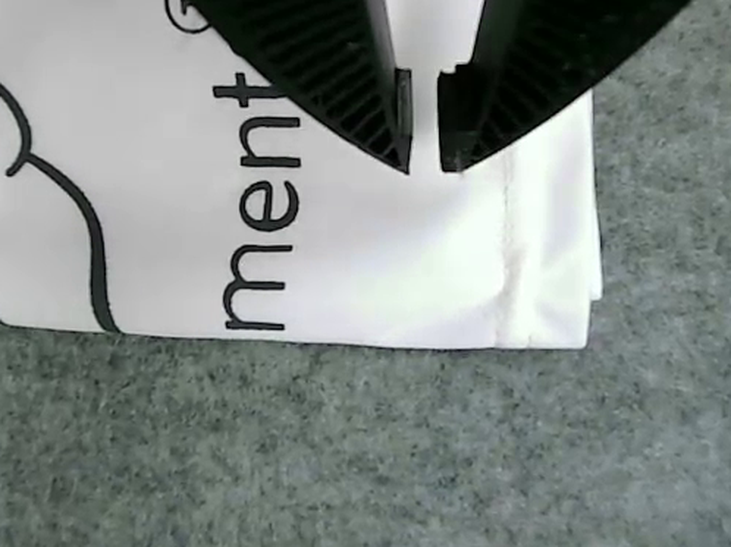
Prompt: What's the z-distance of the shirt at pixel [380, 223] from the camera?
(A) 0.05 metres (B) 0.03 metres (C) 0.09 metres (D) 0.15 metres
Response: D

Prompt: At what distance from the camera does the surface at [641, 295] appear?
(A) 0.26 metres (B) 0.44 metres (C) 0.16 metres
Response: C

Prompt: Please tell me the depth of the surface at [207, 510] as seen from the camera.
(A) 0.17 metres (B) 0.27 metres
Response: A

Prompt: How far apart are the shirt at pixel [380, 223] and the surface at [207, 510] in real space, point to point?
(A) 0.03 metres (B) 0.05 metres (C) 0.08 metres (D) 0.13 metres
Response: C

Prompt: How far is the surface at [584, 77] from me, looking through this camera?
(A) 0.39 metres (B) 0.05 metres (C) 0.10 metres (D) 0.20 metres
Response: C

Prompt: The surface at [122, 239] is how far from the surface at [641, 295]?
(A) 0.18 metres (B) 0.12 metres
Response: B

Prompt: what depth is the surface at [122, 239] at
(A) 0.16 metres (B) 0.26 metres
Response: A

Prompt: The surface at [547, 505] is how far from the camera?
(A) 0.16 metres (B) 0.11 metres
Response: A

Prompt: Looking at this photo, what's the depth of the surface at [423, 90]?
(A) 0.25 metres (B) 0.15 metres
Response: B

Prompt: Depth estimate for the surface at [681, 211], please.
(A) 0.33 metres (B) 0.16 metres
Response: B

